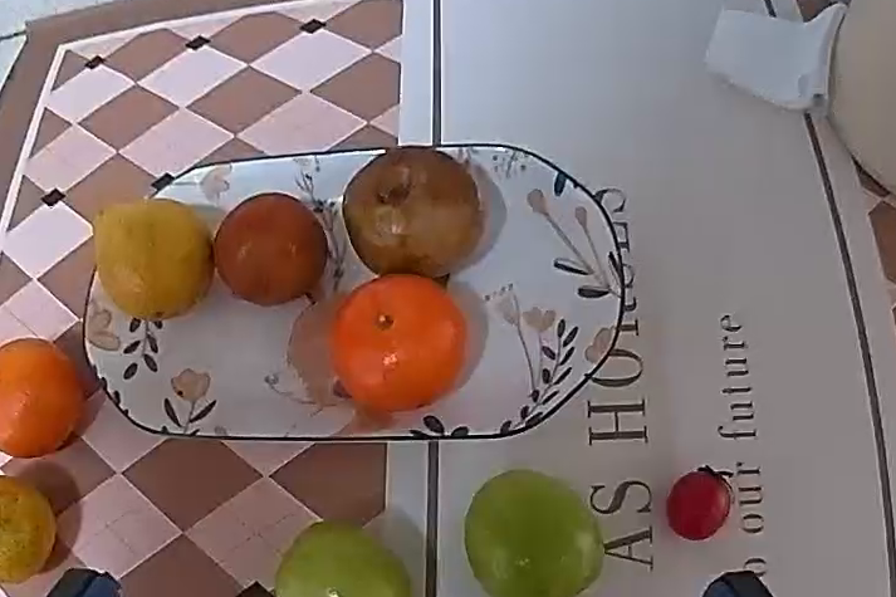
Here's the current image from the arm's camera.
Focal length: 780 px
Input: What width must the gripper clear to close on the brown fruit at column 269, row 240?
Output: 54 mm
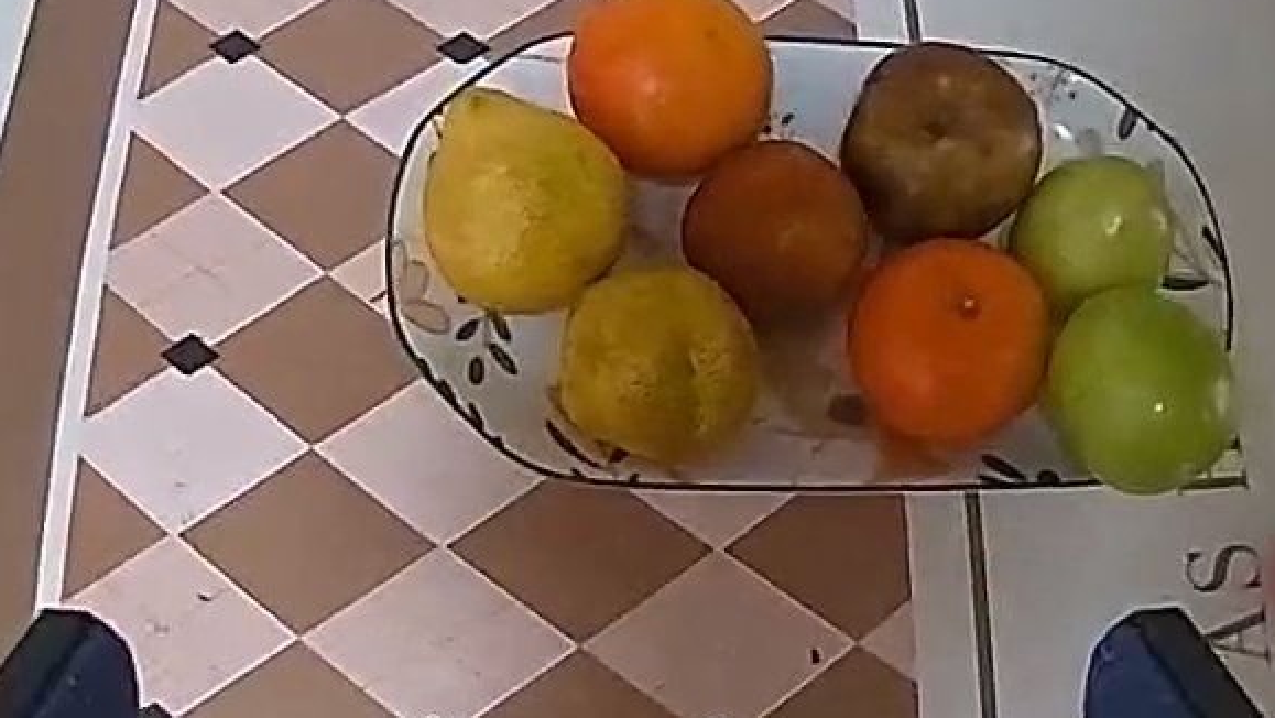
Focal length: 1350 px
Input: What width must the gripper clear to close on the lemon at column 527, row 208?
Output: 59 mm
